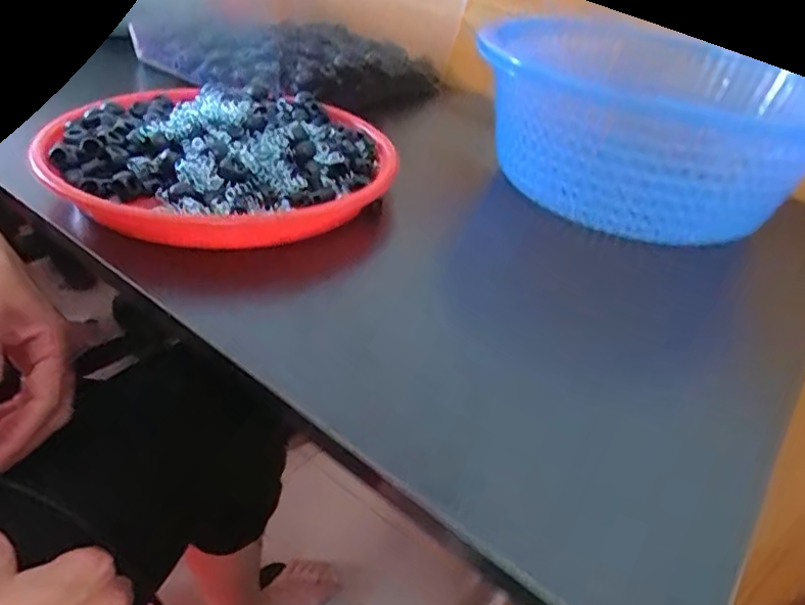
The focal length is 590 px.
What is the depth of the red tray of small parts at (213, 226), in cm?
41.3
